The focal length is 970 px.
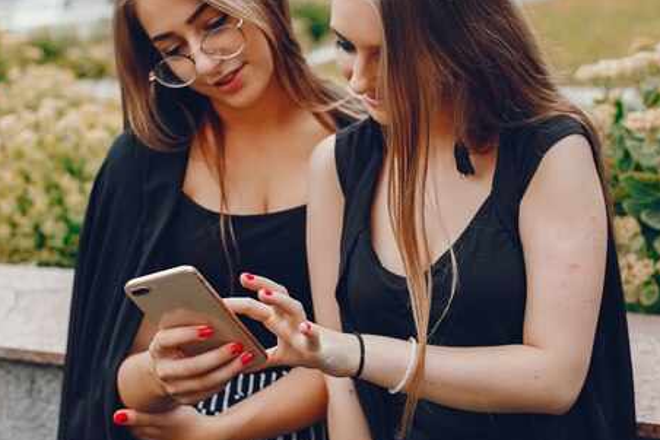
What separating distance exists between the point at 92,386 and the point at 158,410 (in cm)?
23

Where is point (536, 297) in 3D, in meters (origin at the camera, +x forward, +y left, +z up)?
(1.62, -0.35, -0.13)

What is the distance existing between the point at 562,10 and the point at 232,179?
11.5 metres

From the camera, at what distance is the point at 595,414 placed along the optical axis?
5.81ft

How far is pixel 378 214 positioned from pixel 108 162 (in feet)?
2.63

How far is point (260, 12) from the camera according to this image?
7.38ft

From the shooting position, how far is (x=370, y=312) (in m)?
1.82

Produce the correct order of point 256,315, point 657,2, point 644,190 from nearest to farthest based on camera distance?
1. point 256,315
2. point 644,190
3. point 657,2

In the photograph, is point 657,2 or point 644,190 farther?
point 657,2

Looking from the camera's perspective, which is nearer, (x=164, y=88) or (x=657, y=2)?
(x=164, y=88)

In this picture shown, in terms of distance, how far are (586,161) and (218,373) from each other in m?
0.79

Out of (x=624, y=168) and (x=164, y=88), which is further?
(x=624, y=168)

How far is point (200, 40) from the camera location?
7.18 ft

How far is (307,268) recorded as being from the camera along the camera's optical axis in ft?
7.45

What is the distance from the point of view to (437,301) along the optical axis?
1732mm

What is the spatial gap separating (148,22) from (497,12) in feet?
2.85

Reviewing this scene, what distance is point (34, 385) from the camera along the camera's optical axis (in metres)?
2.78

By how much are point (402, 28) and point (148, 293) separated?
64 centimetres

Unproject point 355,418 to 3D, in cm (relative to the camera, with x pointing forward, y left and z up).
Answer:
(196, -5, -40)

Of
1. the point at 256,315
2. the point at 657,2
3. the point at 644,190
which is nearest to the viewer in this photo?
the point at 256,315

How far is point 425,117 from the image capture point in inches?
68.2

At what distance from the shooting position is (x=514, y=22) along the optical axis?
1.76 metres

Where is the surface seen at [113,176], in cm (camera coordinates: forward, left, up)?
(233, 52, 11)
